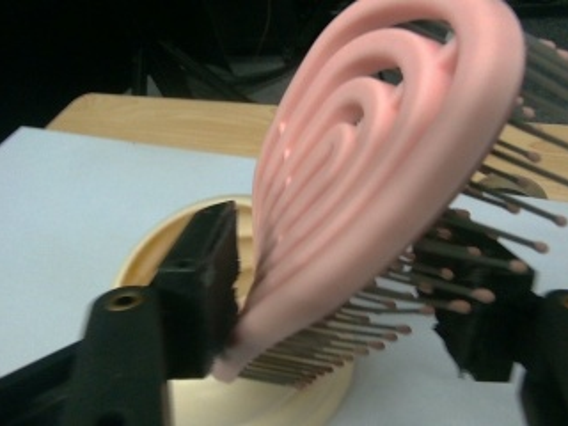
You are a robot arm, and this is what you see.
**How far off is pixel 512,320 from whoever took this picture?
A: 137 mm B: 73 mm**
B

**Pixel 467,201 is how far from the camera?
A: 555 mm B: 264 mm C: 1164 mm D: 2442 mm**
B

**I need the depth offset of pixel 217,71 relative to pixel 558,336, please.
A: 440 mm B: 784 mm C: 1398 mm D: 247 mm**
C

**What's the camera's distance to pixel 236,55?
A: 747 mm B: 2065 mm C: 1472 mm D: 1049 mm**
C

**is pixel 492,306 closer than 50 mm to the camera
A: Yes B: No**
B

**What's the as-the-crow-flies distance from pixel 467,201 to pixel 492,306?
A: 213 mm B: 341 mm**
A

